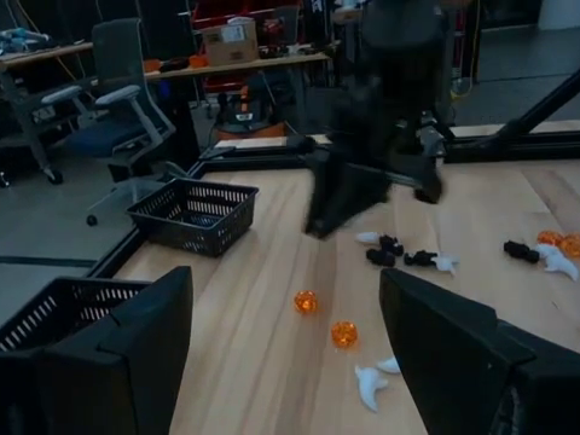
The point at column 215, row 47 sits 2587 millimetres from the camera.
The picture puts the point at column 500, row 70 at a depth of 4152 millimetres.
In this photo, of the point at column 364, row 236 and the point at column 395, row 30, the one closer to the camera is the point at column 395, row 30.
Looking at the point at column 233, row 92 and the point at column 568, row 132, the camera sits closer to the point at column 568, row 132.
